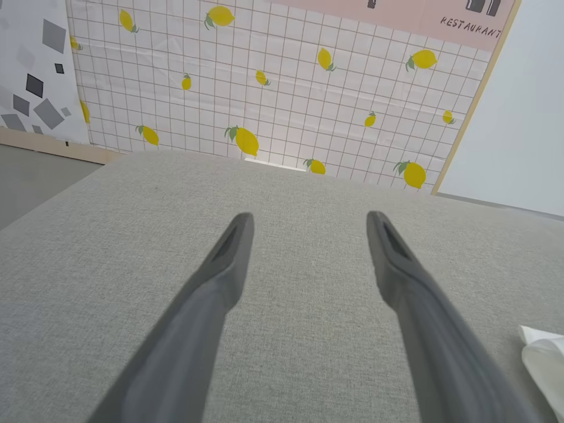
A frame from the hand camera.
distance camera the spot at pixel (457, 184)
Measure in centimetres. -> 113.3 centimetres from the camera.
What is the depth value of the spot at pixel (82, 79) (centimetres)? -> That's 94.2 centimetres.
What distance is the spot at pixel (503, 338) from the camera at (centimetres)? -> About 23.5 centimetres.
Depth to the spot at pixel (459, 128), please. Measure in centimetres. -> It's 85.9 centimetres away.
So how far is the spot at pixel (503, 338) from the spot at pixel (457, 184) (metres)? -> They're about 1.070 metres apart.
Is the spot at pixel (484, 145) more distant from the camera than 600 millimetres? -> Yep.
